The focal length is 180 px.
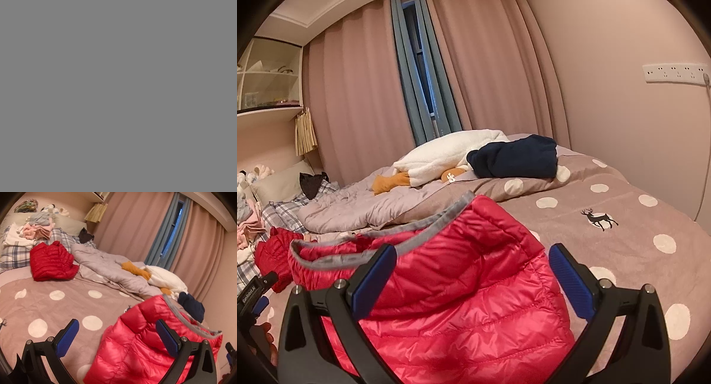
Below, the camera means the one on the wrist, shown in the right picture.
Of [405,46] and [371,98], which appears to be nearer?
[405,46]

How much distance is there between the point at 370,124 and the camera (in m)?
1.26

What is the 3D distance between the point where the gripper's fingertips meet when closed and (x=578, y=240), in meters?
0.31

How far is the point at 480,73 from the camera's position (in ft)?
3.77

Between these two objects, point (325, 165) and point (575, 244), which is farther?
point (325, 165)

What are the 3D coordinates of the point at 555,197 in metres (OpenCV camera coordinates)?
(0.253, 0.013, 0.532)

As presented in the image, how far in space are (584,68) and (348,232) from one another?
1660 millimetres

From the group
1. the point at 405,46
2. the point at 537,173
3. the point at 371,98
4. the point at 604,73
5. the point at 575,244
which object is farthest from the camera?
the point at 371,98

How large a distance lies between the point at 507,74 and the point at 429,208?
1.20m

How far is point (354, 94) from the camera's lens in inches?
44.84

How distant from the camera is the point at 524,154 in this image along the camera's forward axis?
0.60m

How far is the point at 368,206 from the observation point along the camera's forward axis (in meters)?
0.72

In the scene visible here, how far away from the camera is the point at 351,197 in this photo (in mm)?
958

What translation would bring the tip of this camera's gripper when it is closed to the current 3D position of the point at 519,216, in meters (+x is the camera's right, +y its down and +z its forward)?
(0.122, 0.029, 0.359)

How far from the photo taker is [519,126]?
1318mm

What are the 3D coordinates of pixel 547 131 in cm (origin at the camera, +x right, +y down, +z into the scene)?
(58.9, -51.1, 135.4)

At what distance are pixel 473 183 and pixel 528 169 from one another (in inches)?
7.41

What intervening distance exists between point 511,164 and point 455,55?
3.590 feet

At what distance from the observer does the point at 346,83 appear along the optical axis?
1082 mm

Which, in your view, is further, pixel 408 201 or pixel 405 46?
pixel 405 46

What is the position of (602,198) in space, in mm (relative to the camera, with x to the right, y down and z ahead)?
(371, 15, 437)

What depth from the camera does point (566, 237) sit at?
36.1 centimetres

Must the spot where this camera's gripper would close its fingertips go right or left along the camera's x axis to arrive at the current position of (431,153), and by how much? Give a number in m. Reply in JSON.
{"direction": "left", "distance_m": 0.188}

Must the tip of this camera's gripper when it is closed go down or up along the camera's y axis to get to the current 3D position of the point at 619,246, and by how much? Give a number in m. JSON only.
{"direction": "down", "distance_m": 0.073}

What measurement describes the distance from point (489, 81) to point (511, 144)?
85.2 cm

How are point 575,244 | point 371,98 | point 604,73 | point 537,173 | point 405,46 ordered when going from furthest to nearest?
point 371,98, point 405,46, point 604,73, point 537,173, point 575,244

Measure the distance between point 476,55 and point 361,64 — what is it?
3.257ft
